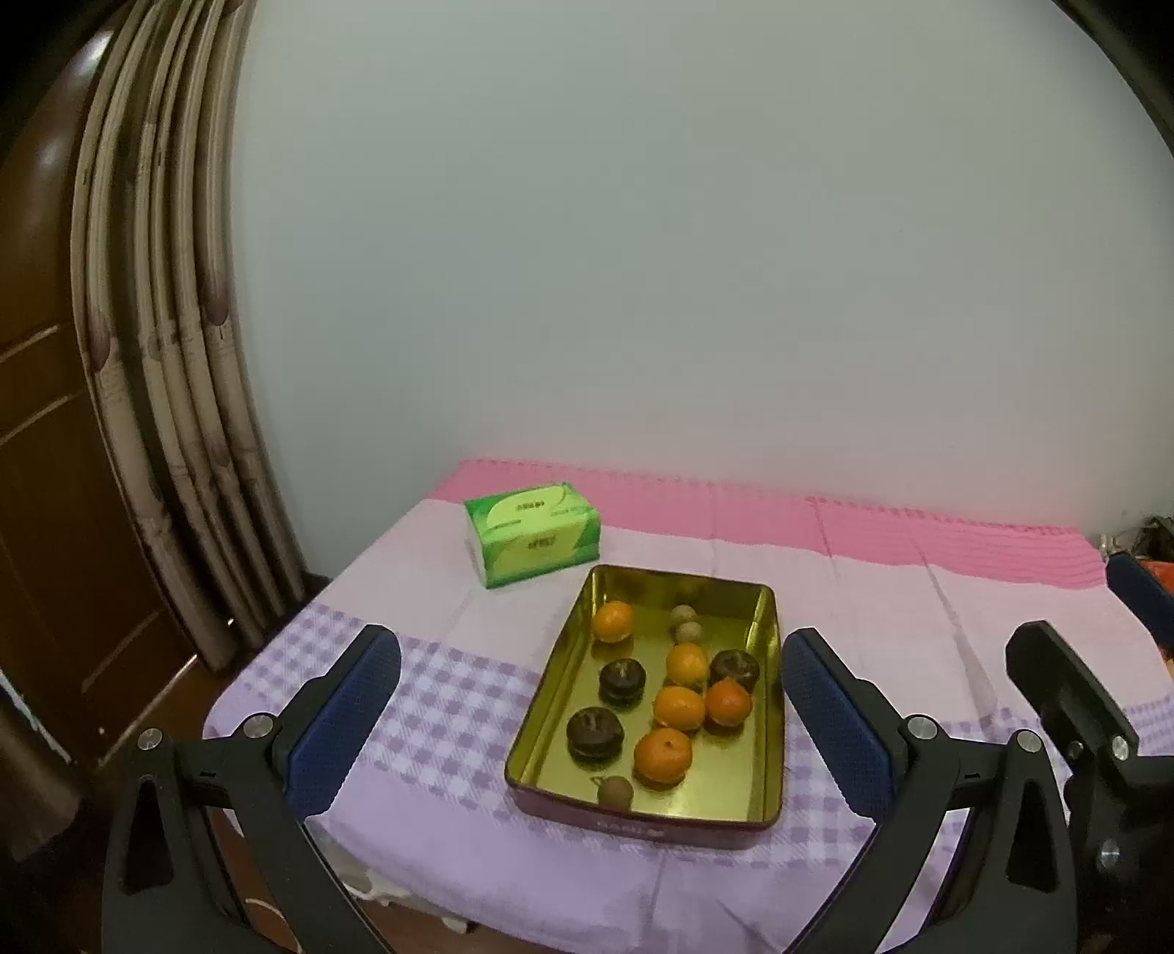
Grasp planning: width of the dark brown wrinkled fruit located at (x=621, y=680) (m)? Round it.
0.04m
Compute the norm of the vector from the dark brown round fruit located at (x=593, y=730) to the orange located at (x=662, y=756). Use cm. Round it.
5cm
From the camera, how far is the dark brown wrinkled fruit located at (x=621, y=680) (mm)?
335mm
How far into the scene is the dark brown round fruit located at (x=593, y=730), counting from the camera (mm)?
290mm
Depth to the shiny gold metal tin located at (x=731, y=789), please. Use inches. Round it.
10in
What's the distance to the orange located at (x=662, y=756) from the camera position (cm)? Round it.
26cm
